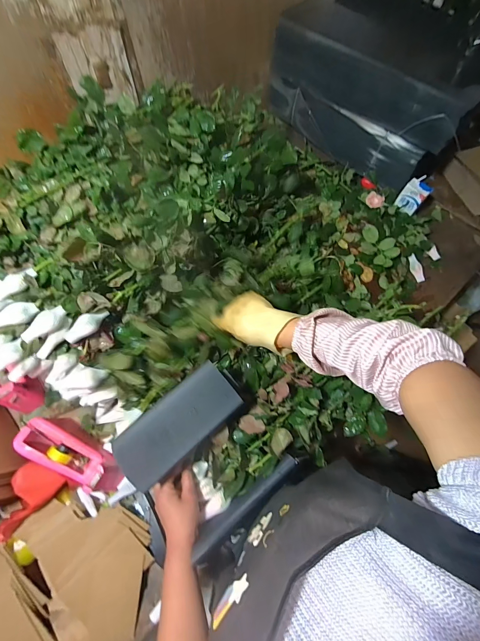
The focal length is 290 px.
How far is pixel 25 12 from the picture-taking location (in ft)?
1.724

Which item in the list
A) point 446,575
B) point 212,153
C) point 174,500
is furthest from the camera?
point 212,153

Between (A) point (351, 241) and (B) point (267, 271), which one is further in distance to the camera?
(A) point (351, 241)

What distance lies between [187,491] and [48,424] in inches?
12.37

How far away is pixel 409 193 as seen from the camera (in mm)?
854

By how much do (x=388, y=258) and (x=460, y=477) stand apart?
2.322 ft

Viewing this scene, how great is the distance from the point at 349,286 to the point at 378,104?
0.507 meters

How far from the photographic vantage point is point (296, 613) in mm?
224

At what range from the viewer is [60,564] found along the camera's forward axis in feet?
1.692

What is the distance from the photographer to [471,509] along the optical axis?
19.2 cm

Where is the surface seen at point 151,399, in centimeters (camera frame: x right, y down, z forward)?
(-17.8, 16.0, 58.1)

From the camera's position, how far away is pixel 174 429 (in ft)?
1.515

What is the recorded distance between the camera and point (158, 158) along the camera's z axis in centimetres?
60.9

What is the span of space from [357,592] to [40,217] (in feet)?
2.296

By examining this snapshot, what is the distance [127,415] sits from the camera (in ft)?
1.848

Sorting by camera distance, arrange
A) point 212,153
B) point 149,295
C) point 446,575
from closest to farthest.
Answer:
point 446,575 → point 149,295 → point 212,153

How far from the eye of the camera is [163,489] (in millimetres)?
497

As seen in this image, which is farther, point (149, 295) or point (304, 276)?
point (304, 276)

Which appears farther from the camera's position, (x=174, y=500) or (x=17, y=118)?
(x=17, y=118)

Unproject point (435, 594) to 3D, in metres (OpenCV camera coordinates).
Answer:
(0.121, 0.169, 0.178)

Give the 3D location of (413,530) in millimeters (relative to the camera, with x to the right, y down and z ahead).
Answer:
(127, 154, 210)

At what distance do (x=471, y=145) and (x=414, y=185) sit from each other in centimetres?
51.3

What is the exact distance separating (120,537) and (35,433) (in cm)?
26.2
